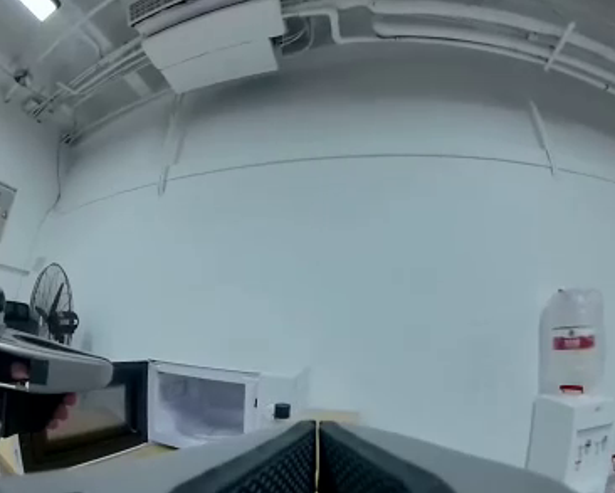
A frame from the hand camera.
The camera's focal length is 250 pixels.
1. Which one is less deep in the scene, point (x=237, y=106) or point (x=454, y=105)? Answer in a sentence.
Point (x=454, y=105) is nearer.
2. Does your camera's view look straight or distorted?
It looks distorted, with a wide-angle effect that makes straight lines such as the ceiling pipes appear curved.
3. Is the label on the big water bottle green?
No, the label is red.
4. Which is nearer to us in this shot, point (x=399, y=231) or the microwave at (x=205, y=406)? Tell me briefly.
Closer: the microwave at (x=205, y=406)
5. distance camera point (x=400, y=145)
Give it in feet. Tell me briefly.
Depth: 4.7 feet.
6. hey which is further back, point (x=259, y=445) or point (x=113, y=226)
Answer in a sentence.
Point (x=113, y=226) is the more distant one.
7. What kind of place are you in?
An indoor room with plain white walls
